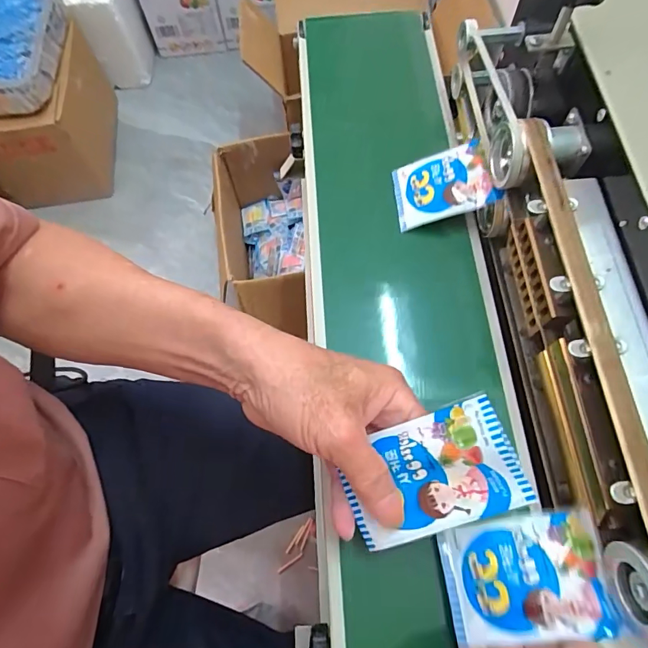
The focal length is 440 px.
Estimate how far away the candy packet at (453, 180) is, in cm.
38.5
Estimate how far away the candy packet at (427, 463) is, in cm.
25.1
